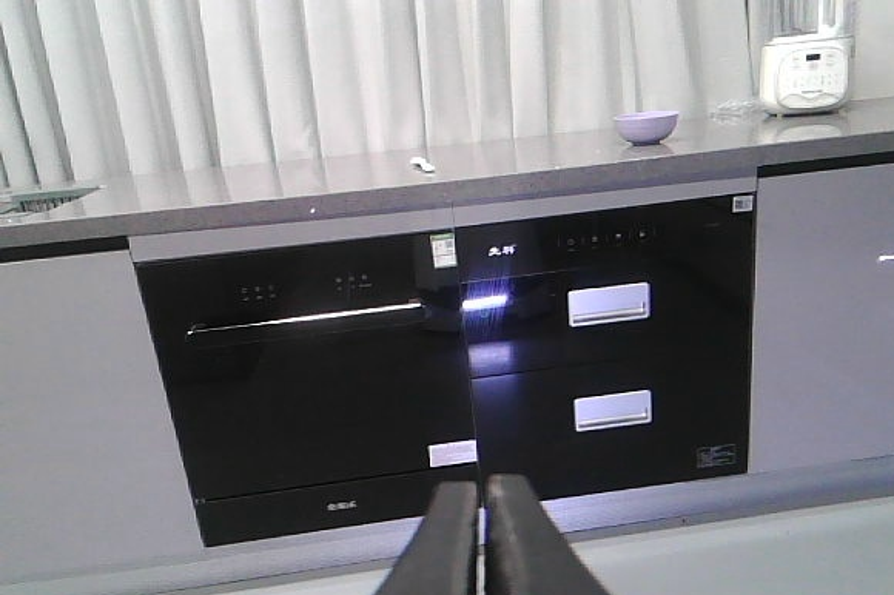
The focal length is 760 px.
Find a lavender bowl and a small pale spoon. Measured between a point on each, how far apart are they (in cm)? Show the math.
Lavender bowl: at (645, 127), depth ≈ 155.3 cm
Small pale spoon: at (421, 164), depth ≈ 158.9 cm
Offset across the image ≈ 46.1 cm
Depth offset = 158.9 - 155.3 = 3.6 cm
Total distance = √(offset across the image² + depth offset²) = √(46.1² + 3.6²) = 46.2 cm
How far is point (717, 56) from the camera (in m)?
2.005
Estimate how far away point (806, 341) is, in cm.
159.9
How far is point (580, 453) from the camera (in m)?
1.638
